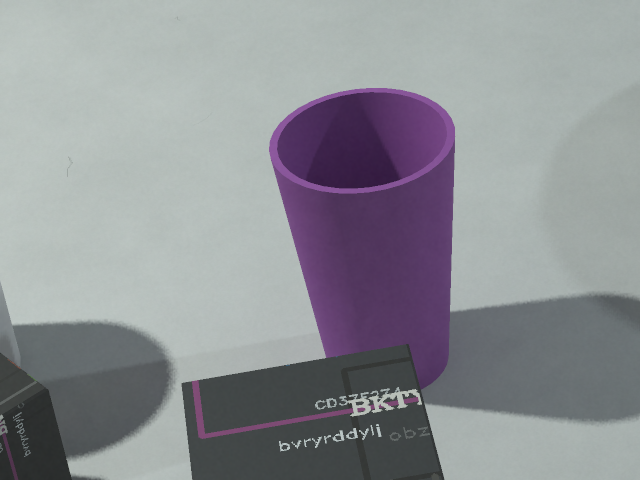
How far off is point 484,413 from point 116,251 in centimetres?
19.6

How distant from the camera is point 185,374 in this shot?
0.78m

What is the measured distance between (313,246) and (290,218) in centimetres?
1.4

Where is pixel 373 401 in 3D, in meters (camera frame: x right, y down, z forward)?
(0.015, 0.046, 0.557)

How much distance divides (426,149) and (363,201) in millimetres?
58

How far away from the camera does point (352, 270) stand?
71.5cm

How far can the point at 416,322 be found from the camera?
2.417ft

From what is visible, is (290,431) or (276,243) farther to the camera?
(276,243)

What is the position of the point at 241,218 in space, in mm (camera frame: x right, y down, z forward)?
(-34, -9, 865)

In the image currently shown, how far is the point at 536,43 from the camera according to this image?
95.3 cm

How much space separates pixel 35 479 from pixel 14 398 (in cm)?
3.4

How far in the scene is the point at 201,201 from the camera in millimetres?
879

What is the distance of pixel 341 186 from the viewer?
759mm

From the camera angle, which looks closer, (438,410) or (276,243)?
(438,410)

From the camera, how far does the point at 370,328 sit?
734mm

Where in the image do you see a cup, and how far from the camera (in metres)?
[377,231], 0.701 metres

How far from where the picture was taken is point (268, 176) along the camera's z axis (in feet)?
2.92
